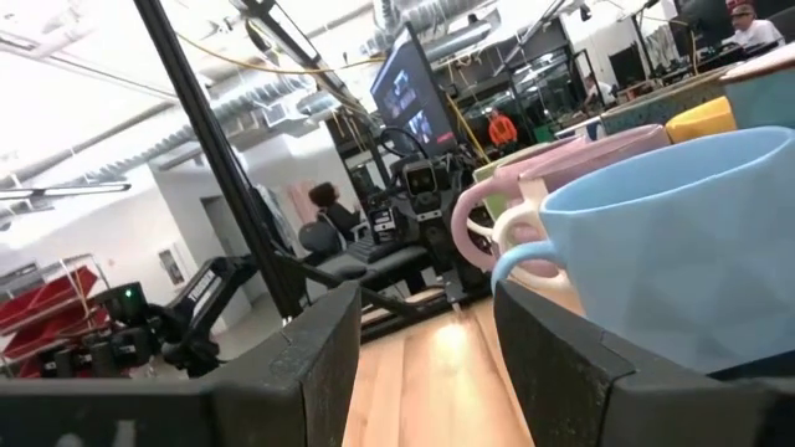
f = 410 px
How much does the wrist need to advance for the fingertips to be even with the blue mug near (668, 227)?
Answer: Around 2.5 cm
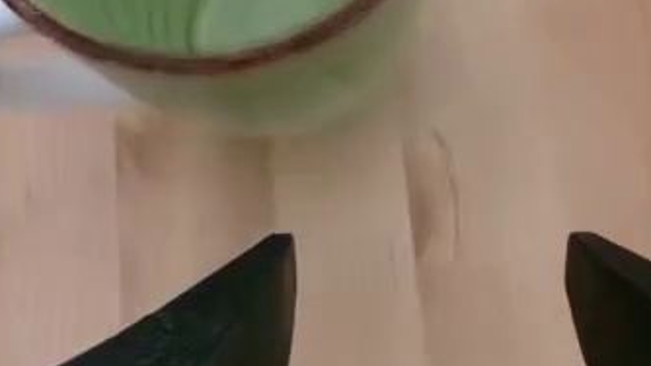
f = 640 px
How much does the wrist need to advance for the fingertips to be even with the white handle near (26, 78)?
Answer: Around 10.4 cm
